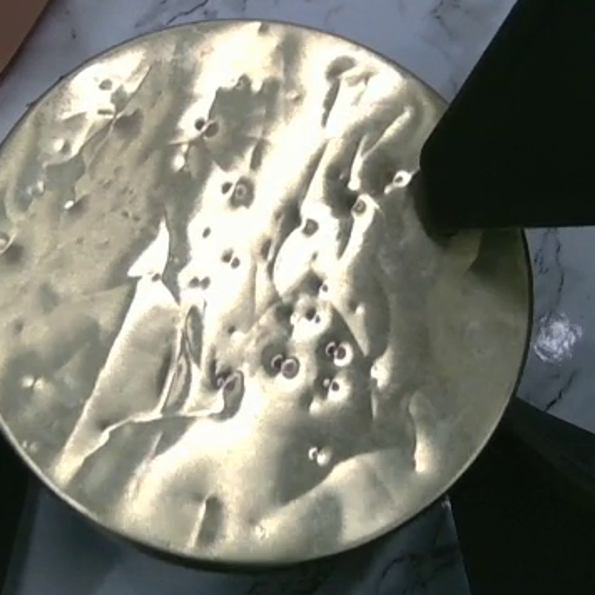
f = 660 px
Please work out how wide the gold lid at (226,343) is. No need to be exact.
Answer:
0.07m
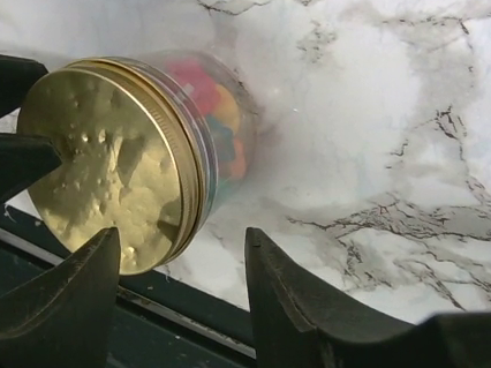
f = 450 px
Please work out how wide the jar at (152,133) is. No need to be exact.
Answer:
0.09m
